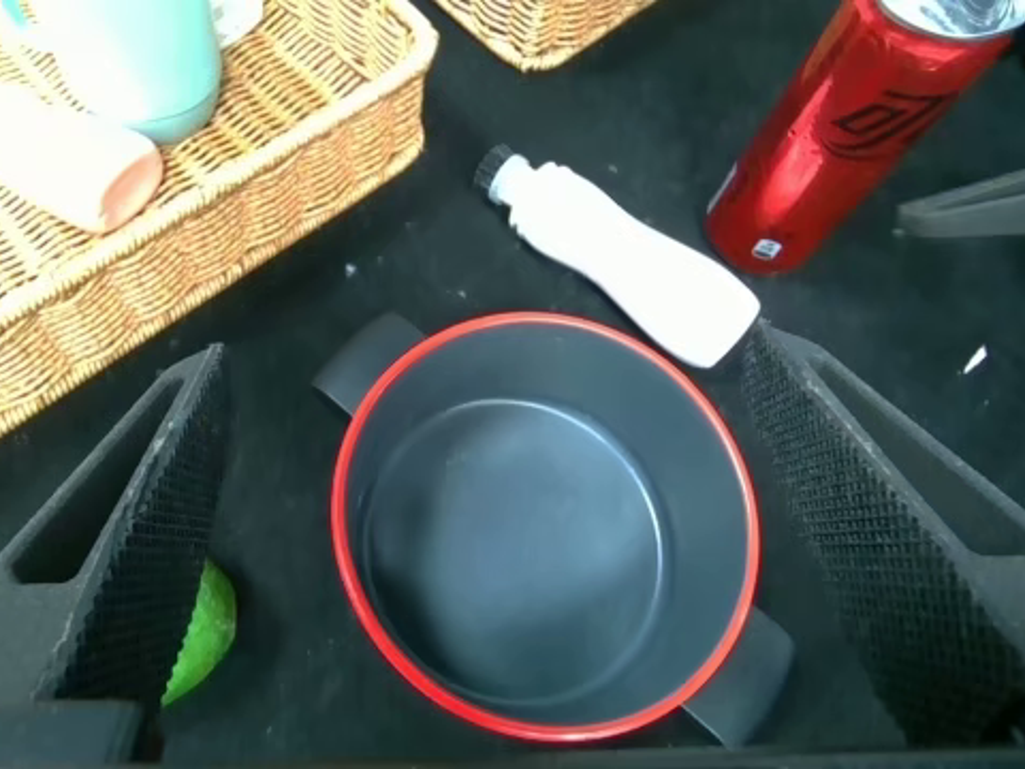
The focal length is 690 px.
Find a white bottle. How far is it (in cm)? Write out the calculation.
Position in the image: (682, 295)
Edge pixels: (494, 151), (736, 341)
Size in the image = sqrt((736 - 494)^2 + (341 - 151)^2) = 308 px
Physical size: about 14.8 cm
Distance from the camera = focal length * physical size / size in the image = 690 * 14.8 / 308 = 33.2 cm
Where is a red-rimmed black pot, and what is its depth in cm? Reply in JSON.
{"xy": [547, 524], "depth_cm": 29.9}
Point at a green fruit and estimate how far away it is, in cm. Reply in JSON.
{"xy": [212, 631], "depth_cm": 23.5}
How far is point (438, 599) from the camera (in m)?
0.28
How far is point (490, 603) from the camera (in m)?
0.28
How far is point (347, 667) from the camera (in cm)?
26.9
